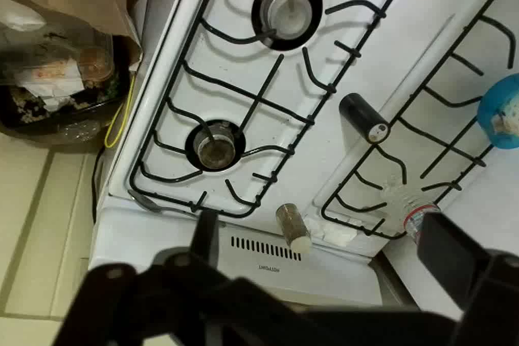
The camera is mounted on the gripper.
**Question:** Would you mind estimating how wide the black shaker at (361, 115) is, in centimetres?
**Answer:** Just about 4.0 cm.

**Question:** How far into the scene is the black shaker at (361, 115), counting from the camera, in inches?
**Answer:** 21.7 in from the camera.

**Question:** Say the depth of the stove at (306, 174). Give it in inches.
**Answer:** About 25.9 in from the camera.

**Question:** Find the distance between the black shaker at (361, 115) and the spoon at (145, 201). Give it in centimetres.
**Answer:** Somewhere around 36.2 cm.

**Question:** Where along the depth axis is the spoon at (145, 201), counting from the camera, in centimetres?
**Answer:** About 61.0 cm.

